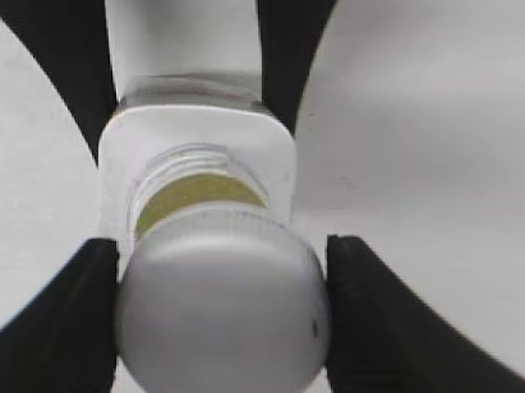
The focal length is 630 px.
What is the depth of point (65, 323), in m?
0.09
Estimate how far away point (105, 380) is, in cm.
10.6
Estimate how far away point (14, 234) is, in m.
0.27
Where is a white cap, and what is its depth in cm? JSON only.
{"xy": [222, 310], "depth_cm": 10.8}
